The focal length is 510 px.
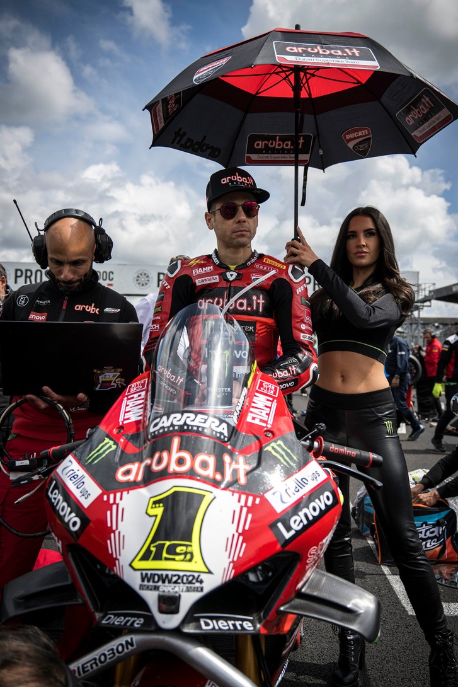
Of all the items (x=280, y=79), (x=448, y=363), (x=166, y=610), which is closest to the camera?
(x=166, y=610)

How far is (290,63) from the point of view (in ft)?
7.66

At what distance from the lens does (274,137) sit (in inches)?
143

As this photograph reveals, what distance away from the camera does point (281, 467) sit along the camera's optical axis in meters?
1.41

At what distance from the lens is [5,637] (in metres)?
1.08

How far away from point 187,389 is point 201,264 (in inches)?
50.5

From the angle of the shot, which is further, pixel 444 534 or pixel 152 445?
pixel 444 534

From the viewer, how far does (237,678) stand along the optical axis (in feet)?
3.57

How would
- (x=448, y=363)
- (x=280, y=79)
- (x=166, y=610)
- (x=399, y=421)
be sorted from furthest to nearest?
1. (x=399, y=421)
2. (x=448, y=363)
3. (x=280, y=79)
4. (x=166, y=610)

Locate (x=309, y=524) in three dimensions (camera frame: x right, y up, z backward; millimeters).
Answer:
(203, -457, -1281)

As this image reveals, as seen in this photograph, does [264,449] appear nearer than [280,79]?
Yes

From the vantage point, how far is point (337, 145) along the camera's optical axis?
3.55 meters

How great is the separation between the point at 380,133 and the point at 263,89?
0.85 meters

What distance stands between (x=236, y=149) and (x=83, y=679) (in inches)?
129

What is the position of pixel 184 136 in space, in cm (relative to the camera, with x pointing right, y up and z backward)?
(-30, 141, -348)

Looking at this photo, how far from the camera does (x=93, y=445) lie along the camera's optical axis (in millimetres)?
1543

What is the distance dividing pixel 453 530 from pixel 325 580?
319 cm

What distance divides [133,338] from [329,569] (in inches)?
59.6

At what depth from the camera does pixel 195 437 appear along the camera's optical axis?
1354mm

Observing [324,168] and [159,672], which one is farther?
[324,168]

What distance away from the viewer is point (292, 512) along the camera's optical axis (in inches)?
50.4

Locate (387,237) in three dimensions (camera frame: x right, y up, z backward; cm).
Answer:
(87, 58, -278)

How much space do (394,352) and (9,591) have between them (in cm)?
853
